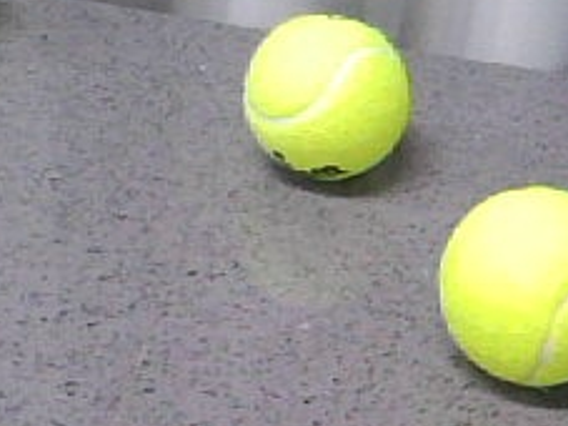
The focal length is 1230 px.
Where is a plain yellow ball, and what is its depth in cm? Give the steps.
Pixel: (536, 266)
Endpoints: (512, 192), (566, 380)
Apparent size = √((566 - 512)² + (380 - 192)²) = 196 px
True size ≈ 6.4 cm
Distance = focal length · true size / apparent size = 1230 · 6.4 / 196 = 40.2 cm
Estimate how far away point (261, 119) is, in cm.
48.8
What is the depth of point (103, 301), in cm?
42.7
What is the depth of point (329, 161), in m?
0.49
